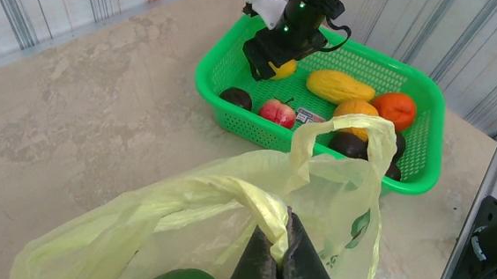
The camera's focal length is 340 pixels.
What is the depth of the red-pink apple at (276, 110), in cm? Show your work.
Actual span ≈ 5.4 cm
Edge pixels: (263, 105), (295, 119)
Span in the image = √((295 − 263)² + (119 − 105)²) = 35 px
Depth = focal length × actual span ÷ span in the image = 340 × 5.4 ÷ 35 = 52.5 cm
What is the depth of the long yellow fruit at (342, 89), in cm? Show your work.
Actual span ≈ 11.5 cm
Edge pixels: (309, 75), (368, 101)
Span in the image = √((368 − 309)² + (101 − 75)²) = 64 px
Depth = focal length × actual span ÷ span in the image = 340 × 11.5 ÷ 64 = 61.1 cm
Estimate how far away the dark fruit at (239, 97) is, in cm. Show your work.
Actual span ≈ 4.6 cm
Edge pixels: (224, 91), (251, 102)
Span in the image = √((251 − 224)² + (102 − 91)²) = 29 px
Depth = focal length × actual span ÷ span in the image = 340 × 4.6 ÷ 29 = 53.9 cm
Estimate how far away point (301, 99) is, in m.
0.634
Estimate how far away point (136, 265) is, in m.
0.402
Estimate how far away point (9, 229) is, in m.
0.399
